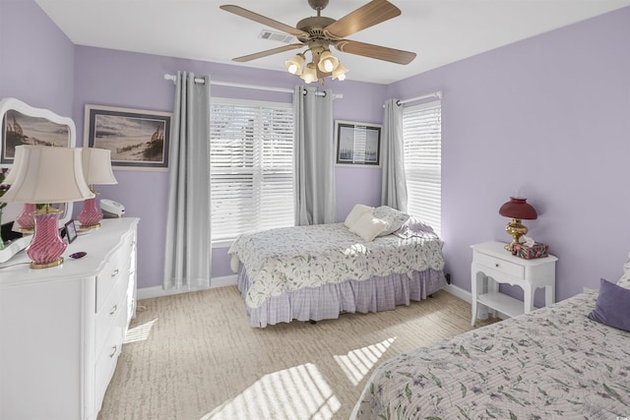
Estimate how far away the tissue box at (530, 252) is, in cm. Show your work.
Endpoints: (511, 252), (548, 250)
True span: about 31.1 cm
Span in pixels = sqrt((548 - 511)^2 + (252 - 250)^2) = 37 px
Focal length: about 330 px
Distance = focal length * true span / span in pixels = 330 * 31.1 / 37 = 277.4 cm
